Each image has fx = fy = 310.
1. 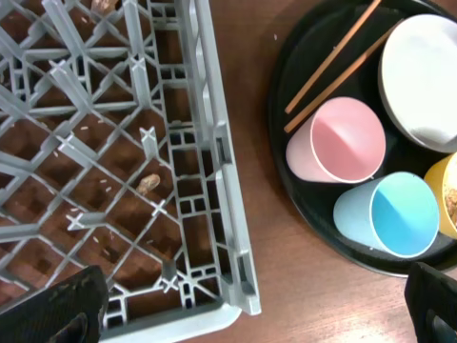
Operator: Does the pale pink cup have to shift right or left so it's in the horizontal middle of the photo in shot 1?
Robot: Left
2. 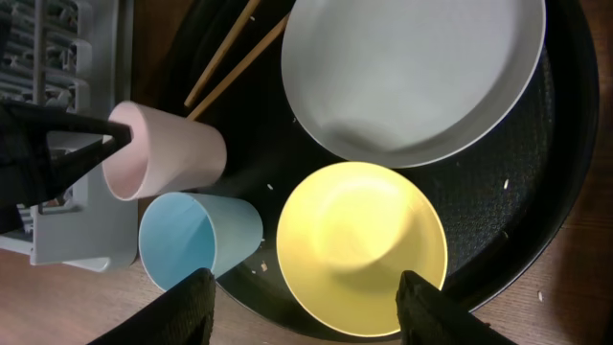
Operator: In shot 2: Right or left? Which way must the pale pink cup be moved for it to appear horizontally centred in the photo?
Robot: Right
